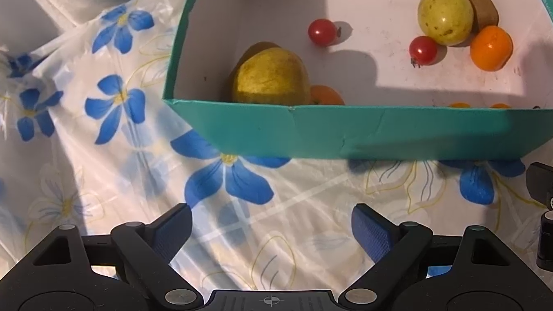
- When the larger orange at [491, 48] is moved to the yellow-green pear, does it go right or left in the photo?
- left
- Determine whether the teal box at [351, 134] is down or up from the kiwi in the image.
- down
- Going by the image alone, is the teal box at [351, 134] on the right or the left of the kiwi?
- left
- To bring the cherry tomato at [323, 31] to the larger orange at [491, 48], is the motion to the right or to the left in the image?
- right
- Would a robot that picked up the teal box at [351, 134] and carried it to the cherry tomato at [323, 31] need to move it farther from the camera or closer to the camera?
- farther
